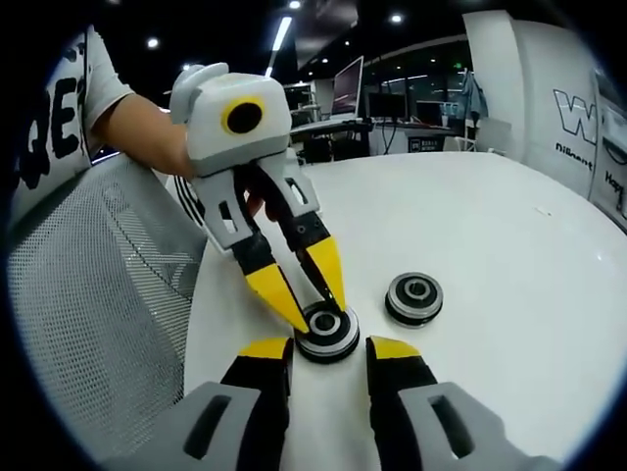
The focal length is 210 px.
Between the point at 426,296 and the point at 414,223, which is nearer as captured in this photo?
the point at 426,296

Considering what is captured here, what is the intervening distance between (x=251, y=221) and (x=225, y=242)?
0.91 inches

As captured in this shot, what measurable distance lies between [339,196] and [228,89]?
0.872 feet

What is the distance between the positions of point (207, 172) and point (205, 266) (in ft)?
0.457

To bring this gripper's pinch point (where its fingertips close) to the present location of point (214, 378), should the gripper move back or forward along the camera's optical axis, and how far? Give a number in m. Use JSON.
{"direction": "back", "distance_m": 0.019}

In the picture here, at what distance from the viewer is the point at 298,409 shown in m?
0.090

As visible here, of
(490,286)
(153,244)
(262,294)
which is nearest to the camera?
(262,294)

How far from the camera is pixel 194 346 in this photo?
129 mm

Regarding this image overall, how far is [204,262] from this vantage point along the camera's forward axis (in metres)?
0.229

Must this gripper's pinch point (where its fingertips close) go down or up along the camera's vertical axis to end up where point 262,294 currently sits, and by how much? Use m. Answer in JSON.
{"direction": "up", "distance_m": 0.031}

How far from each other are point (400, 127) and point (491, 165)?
156.0 centimetres

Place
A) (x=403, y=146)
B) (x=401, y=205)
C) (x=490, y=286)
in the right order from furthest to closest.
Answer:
(x=403, y=146), (x=401, y=205), (x=490, y=286)

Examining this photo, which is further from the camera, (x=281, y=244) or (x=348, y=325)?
(x=281, y=244)

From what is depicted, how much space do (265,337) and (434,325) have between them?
12.4cm

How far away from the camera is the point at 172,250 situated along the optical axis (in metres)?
0.202

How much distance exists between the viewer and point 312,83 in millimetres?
3864

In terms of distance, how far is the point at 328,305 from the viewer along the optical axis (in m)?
0.131

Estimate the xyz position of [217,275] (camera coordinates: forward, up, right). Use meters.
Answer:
(0.205, -0.037, -0.114)

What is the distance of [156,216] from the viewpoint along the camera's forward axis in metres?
0.195

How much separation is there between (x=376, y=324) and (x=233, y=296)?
0.127 m

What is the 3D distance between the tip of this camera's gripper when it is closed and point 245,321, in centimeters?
7.1

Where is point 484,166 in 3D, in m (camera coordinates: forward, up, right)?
(0.479, 0.238, 0.519)

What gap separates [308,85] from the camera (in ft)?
12.835

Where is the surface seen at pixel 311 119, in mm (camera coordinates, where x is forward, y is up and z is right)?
(3518, 2352, -208)

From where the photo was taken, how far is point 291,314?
11.3 centimetres

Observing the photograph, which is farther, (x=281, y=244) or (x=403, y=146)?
(x=403, y=146)

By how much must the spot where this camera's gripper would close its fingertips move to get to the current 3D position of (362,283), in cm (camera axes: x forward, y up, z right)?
(4.7, 2.6, 3.1)
